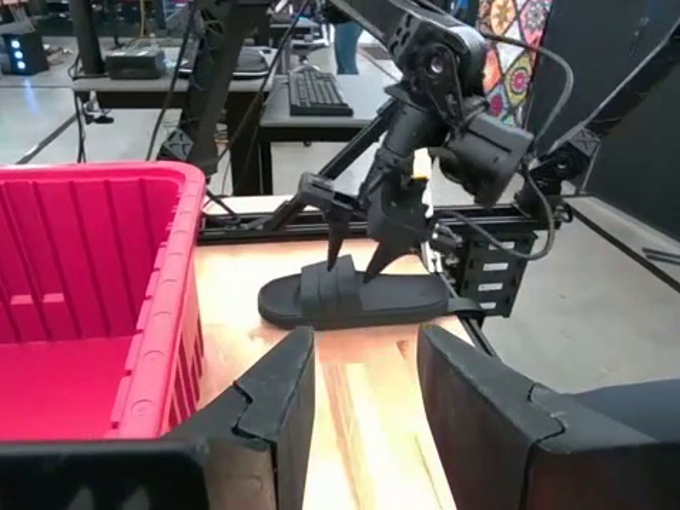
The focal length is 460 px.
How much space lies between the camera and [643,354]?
1821mm

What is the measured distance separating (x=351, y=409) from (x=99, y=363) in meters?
0.267

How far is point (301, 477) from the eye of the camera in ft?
0.264

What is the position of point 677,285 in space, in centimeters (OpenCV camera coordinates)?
(160.4, 14.6, 223.3)

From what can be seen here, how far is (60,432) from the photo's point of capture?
39.9cm

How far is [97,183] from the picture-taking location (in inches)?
16.47

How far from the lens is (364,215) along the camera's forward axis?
0.489m

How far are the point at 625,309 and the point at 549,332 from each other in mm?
443

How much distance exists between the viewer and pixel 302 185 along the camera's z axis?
47.3 cm

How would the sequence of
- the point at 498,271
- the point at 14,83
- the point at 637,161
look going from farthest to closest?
the point at 14,83 > the point at 637,161 > the point at 498,271

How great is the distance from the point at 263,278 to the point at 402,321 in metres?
0.202

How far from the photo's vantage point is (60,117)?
3884 mm

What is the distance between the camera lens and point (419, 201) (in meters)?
0.460

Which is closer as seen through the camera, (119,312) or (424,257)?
(119,312)

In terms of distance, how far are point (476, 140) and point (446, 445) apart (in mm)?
379

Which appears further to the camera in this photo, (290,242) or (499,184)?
(290,242)

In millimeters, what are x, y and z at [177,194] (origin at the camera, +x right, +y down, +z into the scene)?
(-146, -54, 407)

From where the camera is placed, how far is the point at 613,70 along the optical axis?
8.811ft

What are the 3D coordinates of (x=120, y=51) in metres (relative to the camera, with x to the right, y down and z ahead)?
(-0.514, -0.475, 1.058)

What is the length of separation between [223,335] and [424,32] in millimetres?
377

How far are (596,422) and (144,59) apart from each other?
1195 mm

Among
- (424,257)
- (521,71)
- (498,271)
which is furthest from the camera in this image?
(521,71)

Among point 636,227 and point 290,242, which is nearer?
point 290,242
